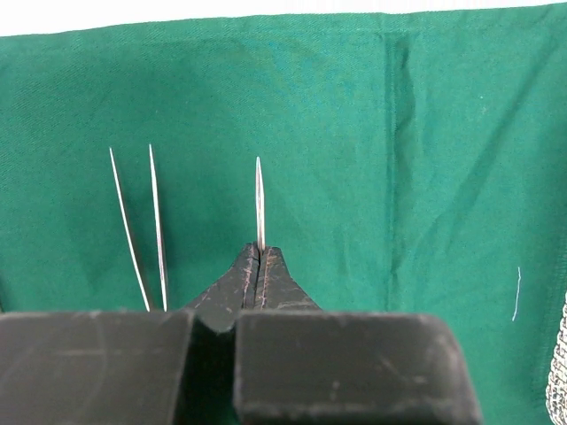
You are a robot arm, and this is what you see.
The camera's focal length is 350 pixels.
The estimated depth of the surface at <107, 189> from the camera is 162 mm.
The surface at <528, 245> appears at a camera distance of 201 mm.
A string stretched from the surface at <509, 344> to the surface at <85, 20> would measure 292 mm.
As for the surface at <498, 309> and the surface at <151, 153>, the farther away is the surface at <498, 309>.
Straight-line distance, the surface at <107, 189> to the surface at <161, 132>: 37 mm.
Between the surface at <85, 20> and the surface at <509, 344>, the one more in the foreground is the surface at <85, 20>.
The 3D distance between the surface at <528, 245> and the surface at <151, 153> comes to 213 mm.
